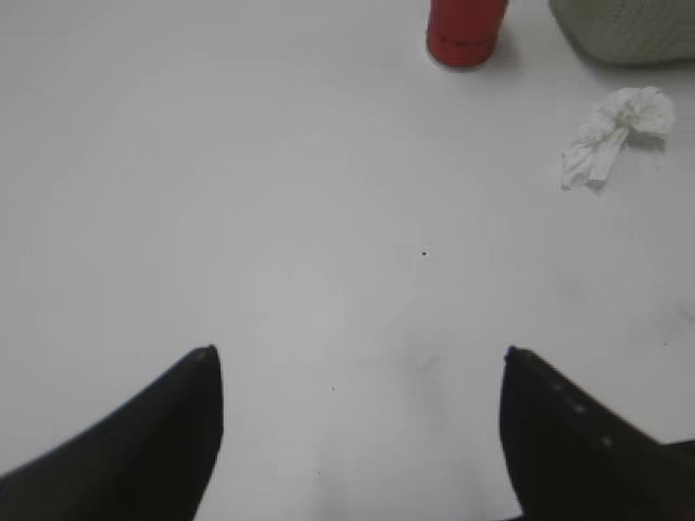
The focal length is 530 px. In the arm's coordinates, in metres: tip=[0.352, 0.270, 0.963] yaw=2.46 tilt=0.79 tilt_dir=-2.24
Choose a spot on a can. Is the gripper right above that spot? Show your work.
Can: at (466, 30)
Where the gripper would land: (355, 444)
Offset right in the image: about 0.082 m
Offset up in the image: about 0.289 m
Image right, in the arm's axes = (cos(yaw), sin(yaw)) = (cos(2.46), sin(2.46)) = (-0.777, 0.630)
Image up, in the arm's axes = (-sin(yaw), cos(yaw)) = (-0.630, -0.777)
Move = offset right * image right + offset up * image up = 0.082 * (-0.777, 0.630) + 0.289 * (-0.630, -0.777) = (-0.246, -0.173) m
Target = tip + move = (0.352, 0.270) + (-0.246, -0.173) = (0.106, 0.097) m
Distance to move = sqrt((-0.246)^2 + (-0.173)^2) = 0.301 m
Lined up (within 0.02 m)? 0.301 >= 0.02, so no
